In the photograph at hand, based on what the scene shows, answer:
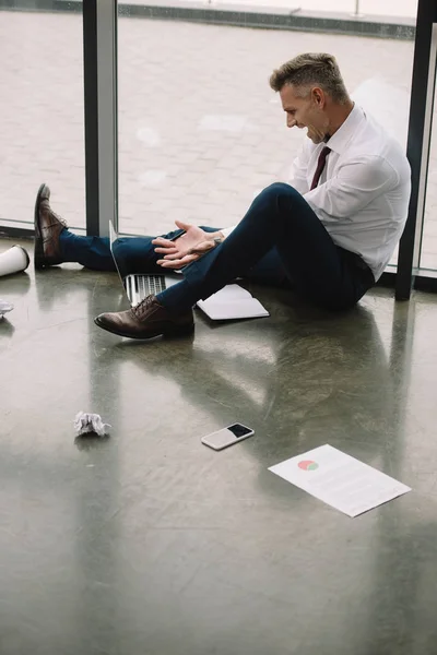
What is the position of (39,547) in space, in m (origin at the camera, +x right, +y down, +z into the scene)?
(-0.46, 0.57, 2.57)

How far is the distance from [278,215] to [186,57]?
132 cm

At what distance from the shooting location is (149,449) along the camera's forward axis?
3.08 meters

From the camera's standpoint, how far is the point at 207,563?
99.2 inches

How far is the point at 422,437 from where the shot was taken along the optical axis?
320 centimetres

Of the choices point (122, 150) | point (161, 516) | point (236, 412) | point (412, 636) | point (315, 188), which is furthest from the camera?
point (122, 150)

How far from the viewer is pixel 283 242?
3.92 m

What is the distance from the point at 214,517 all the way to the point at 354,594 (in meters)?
0.47

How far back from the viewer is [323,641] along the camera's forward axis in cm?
225

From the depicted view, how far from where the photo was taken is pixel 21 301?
430 cm

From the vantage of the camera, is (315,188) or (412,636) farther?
(315,188)

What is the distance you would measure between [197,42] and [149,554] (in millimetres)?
2853

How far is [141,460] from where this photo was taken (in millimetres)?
3014

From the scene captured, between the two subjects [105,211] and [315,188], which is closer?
[315,188]

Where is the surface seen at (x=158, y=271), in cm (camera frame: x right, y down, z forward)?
(-27, -26, 454)

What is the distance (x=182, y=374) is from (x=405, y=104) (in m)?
1.69

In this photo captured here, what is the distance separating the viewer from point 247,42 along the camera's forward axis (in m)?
4.58

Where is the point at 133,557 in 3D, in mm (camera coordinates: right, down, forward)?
(-215, 585, 2541)

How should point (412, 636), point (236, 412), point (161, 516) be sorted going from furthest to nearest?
point (236, 412) → point (161, 516) → point (412, 636)

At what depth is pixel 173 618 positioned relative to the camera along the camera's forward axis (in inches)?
91.0

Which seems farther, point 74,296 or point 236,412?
point 74,296

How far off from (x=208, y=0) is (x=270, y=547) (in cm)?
294

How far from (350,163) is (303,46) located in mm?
891
